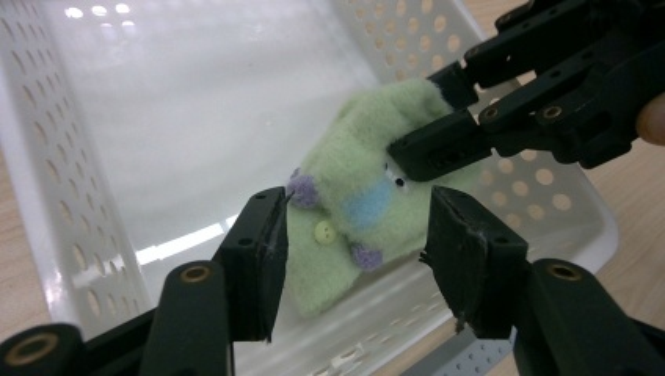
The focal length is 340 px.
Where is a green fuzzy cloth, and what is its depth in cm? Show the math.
Pixel: (358, 207)
Edges: (326, 132), (404, 255)
Apparent size = √((404 - 326)² + (255 - 132)²) = 146 px
True size ≈ 7.4 cm
Distance = focal length × true size / apparent size = 340 × 7.4 / 146 = 17.2 cm
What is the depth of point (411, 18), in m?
0.215
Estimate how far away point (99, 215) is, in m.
0.144
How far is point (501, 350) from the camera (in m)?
0.117
